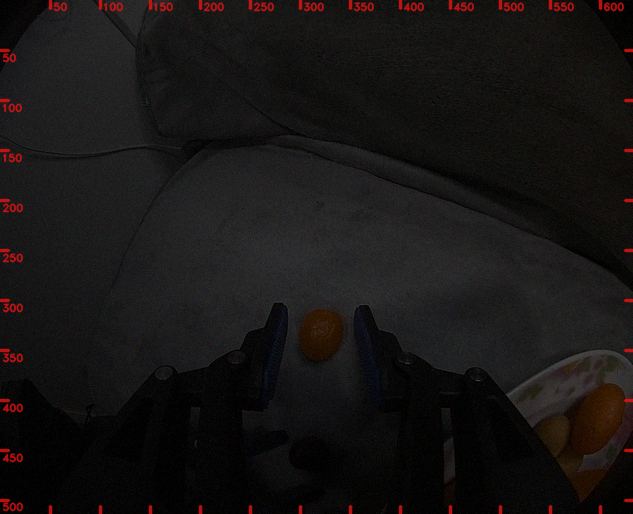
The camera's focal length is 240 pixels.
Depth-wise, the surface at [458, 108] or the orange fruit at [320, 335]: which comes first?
surface at [458, 108]

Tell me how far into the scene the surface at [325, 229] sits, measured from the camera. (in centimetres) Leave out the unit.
16.5

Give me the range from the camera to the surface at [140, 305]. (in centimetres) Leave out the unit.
21.3

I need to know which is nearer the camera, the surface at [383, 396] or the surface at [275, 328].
surface at [383, 396]

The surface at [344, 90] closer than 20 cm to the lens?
Yes

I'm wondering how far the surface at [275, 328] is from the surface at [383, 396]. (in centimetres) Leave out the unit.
5.3

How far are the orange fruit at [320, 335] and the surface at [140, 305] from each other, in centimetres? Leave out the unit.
21.9

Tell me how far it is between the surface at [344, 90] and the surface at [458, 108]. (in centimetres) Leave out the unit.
6.9

